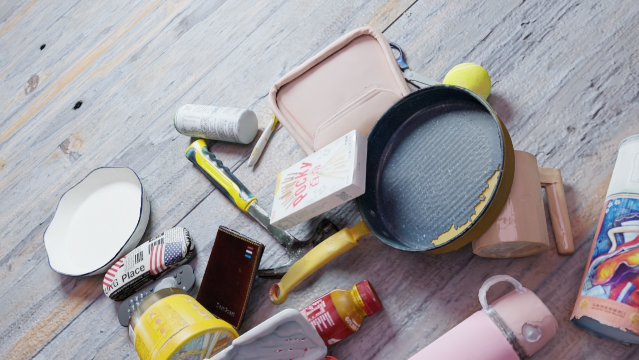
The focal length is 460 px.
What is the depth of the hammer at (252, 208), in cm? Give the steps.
Edges: (185, 150), (325, 238)
True size parallel to the image plane ≈ 25.6 cm
Size in the image = sqrt((325 - 185)^2 + (238 - 150)^2) = 165 px
Depth = focal length * true size / size in the image = 460 * 25.6 / 165 = 71.4 cm
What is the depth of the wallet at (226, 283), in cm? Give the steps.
Edges: (243, 234), (217, 317)
True size parallel to the image plane ≈ 12.1 cm
Size in the image = sqrt((243 - 217)^2 + (317 - 234)^2) = 87 px
Depth = focal length * true size / size in the image = 460 * 12.1 / 87 = 64.0 cm
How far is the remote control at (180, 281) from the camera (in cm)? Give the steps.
Edges: (117, 316), (194, 273)
True size parallel to the image plane ≈ 13.1 cm
Size in the image = sqrt((194 - 117)^2 + (316 - 273)^2) = 88 px
Depth = focal length * true size / size in the image = 460 * 13.1 / 88 = 68.5 cm
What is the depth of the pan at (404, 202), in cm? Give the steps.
Edges: (415, 90), (279, 304)
True size parallel to the image plane ≈ 30.6 cm
Size in the image = sqrt((415 - 279)^2 + (304 - 90)^2) = 254 px
Depth = focal length * true size / size in the image = 460 * 30.6 / 254 = 55.4 cm
